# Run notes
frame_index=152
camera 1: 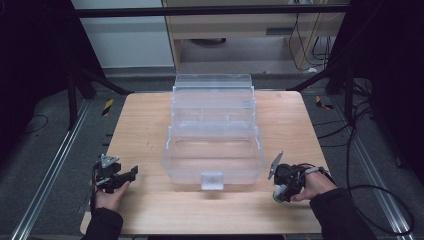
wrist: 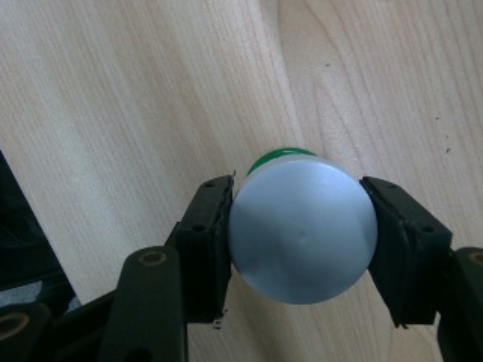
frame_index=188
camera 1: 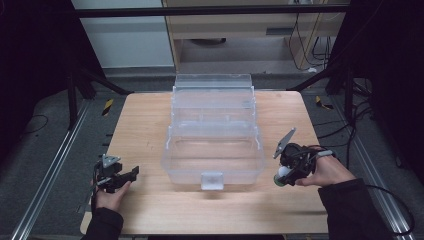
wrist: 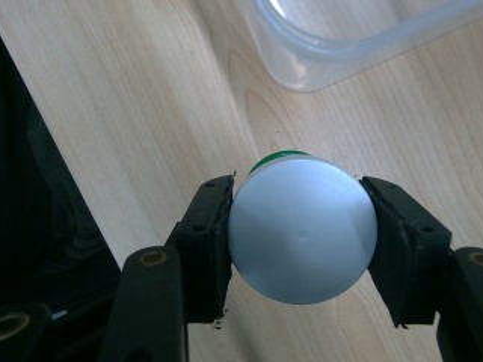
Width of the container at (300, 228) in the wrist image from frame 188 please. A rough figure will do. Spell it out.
Four centimetres
